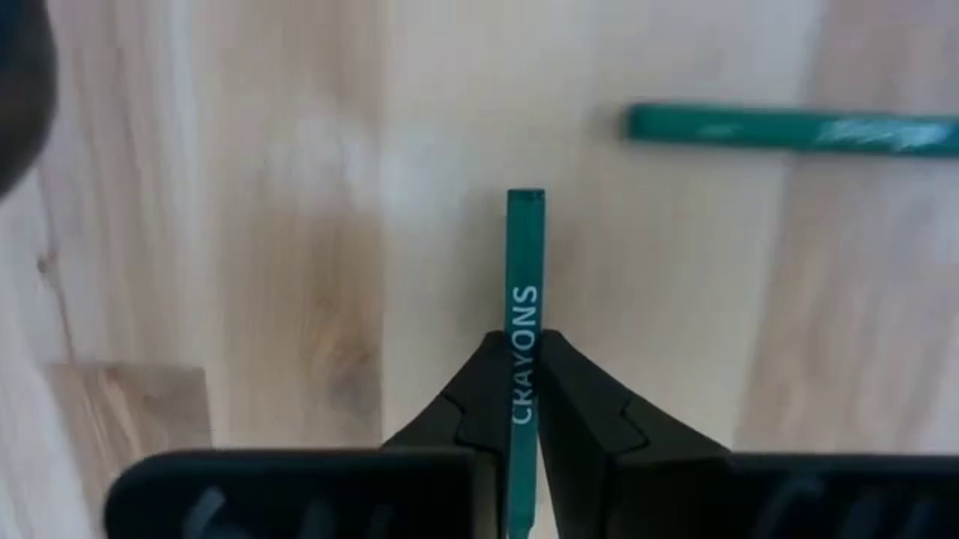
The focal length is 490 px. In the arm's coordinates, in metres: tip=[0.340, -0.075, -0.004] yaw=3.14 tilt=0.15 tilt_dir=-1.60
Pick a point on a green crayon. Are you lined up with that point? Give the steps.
Green crayon: at (525, 300)
Going straight down, the gripper lands at: (525, 350)
Gap right in the image: about -0.001 m
Gap up in the image: about 0.015 m
Image right, in the arm's axes = (cos(yaw), sin(yaw)) = (cos(3.14), sin(3.14)) = (-1.000, 0.002)
Image up, in the arm's axes = (-sin(yaw), cos(yaw)) = (-0.002, -1.000)
Move = gap right * image right + gap up * image up = -0.001 * (-1.000, 0.002) + 0.015 * (-0.002, -1.000) = (0.001, -0.015) m
Target = tip + move = (0.340, -0.075) + (0.001, -0.015) = (0.341, -0.090) m
Length of the move = sqrt(0.001^2 + (-0.015)^2) = 0.015 m
Lined up (within 0.02 m)? 0.015 < 0.02, so yes
